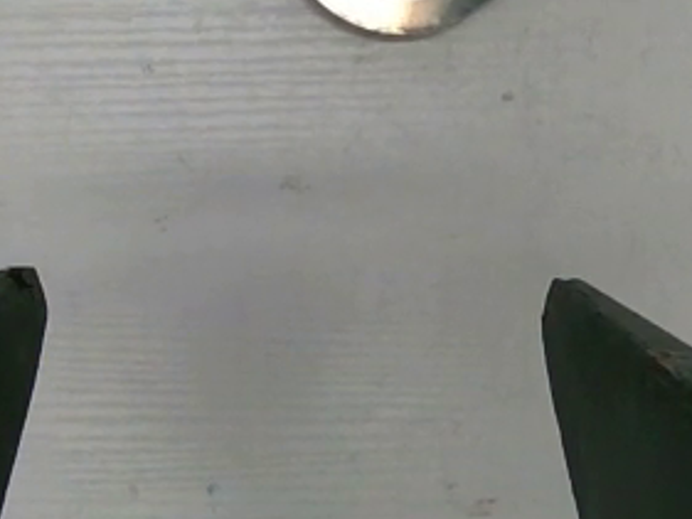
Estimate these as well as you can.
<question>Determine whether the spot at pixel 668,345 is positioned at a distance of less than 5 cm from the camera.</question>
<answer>no</answer>
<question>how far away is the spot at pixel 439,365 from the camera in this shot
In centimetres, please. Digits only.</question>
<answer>30.6</answer>
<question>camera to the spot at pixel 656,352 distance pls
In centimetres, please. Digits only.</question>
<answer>11.0</answer>
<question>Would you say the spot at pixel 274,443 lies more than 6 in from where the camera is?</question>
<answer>yes</answer>
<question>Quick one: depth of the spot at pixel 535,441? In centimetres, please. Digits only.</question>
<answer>31.3</answer>
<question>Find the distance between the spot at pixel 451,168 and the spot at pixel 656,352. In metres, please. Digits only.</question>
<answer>0.191</answer>
